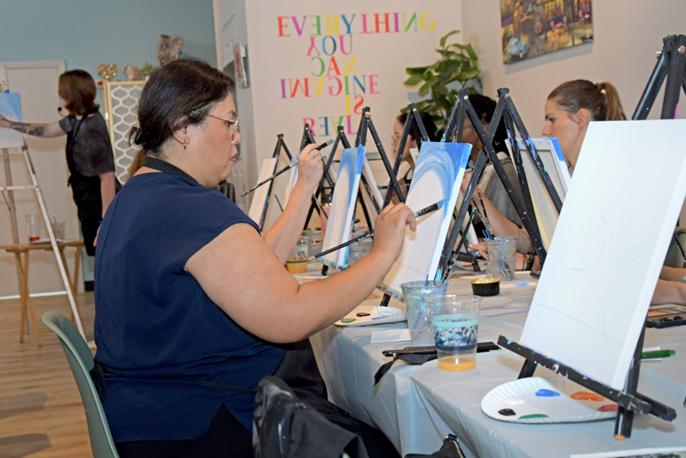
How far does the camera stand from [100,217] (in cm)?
454

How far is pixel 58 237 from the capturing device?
16.3ft

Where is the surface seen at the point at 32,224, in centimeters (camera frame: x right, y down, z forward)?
(-210, -3, 481)

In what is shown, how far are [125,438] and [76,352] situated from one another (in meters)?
0.19

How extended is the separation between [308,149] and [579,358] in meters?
1.39

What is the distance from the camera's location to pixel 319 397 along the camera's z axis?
154cm

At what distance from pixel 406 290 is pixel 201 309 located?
433 mm

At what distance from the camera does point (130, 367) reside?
139 centimetres

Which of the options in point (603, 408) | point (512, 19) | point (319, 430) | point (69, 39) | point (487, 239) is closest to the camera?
point (319, 430)

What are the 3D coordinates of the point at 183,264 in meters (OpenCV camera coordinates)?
(-0.28, 0.06, 1.26)

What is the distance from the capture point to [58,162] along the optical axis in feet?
22.6

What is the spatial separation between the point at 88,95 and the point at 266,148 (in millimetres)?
1176

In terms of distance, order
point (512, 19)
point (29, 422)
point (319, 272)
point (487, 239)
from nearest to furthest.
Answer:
1. point (487, 239)
2. point (319, 272)
3. point (29, 422)
4. point (512, 19)

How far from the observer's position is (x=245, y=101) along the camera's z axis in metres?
5.14

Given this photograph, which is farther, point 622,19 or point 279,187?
point 279,187

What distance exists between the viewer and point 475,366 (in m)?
1.33

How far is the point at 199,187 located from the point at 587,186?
2.29 ft

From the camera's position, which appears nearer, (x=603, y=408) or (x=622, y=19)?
(x=603, y=408)

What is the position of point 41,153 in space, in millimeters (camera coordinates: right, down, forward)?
(-2891, -727, 6845)

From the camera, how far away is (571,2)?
3.78m

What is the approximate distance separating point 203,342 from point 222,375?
0.09 meters

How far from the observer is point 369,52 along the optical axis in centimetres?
499

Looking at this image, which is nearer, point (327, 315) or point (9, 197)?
point (327, 315)
